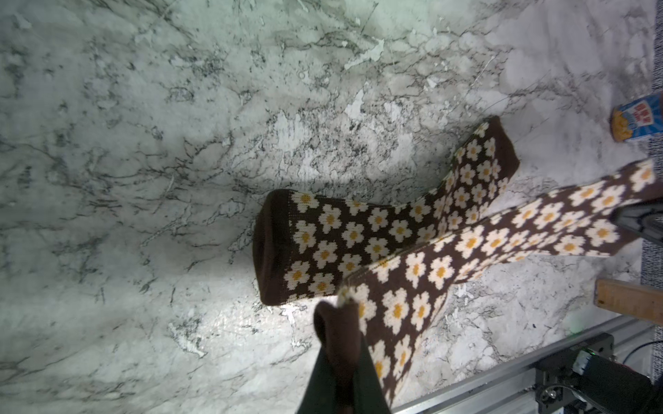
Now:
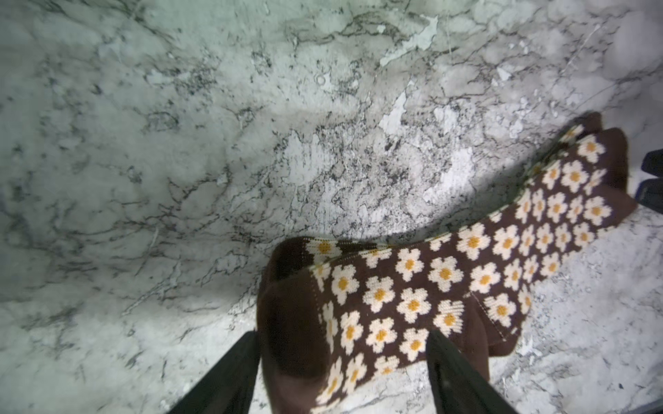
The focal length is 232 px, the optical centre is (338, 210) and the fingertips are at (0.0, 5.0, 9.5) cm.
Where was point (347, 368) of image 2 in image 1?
[315, 275]
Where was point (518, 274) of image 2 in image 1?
[445, 227]
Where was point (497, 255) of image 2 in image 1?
[435, 218]
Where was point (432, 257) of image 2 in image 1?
[394, 218]
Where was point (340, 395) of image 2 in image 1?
[308, 292]
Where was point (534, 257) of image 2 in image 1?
[455, 213]
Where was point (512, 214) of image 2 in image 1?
[443, 188]
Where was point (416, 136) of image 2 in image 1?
[372, 121]
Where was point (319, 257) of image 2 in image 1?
[302, 205]
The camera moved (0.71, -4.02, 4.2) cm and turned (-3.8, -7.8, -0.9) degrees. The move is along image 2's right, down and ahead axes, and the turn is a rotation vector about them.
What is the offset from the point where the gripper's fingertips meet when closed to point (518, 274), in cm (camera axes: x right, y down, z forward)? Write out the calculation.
Match in image 1: (445, 227)
Lens distortion: small
Corrected for the turn = (445, 227) rotated by (3.8, 7.8, 0.9) degrees = (486, 214)
Parallax in y = 214 - 274 = -60 px
Pixels from centre = 214 - 210 = 4 px
Depth = (focal length * move down - pixels from centre * move ahead) / parallax = (232 * (-4.02) - 4 * 4.2) / (-60) = (-932.64 - 16.8) / (-60) = -949.44 / (-60) = 15.8 cm
Right of the camera: about 12.3 cm
Down from the camera: about 4.0 cm
Offset = (right, down, depth) - fingertips = (12.3, 4.0, 15.8) - (0.0, 5.0, 9.5) = (12.3, -1.0, 6.3) cm
Is that point where the fingertips would close? no
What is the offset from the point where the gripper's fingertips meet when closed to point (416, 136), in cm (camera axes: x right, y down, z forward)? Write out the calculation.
Match in image 1: (372, 121)
Lens distortion: small, but non-square pixels can throw off triangulation
Depth by eye: about 14.8 cm
Right of the camera: about 5.0 cm
Down from the camera: about -4.5 cm
Offset = (right, down, depth) - fingertips = (5.0, -4.5, 14.8) - (0.0, 5.0, 9.5) = (5.0, -9.5, 5.3) cm
Is that point where the fingertips would close? no
